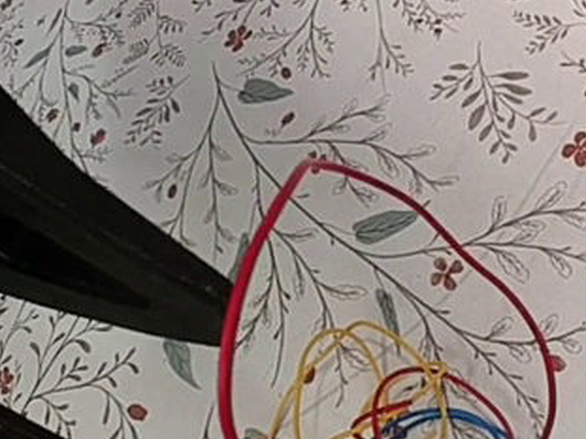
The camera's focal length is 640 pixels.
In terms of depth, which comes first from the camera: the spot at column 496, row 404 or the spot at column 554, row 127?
The spot at column 496, row 404.
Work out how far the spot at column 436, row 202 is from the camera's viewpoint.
271 mm.
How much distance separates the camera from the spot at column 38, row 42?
466 mm.
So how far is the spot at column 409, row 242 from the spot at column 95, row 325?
162 mm.
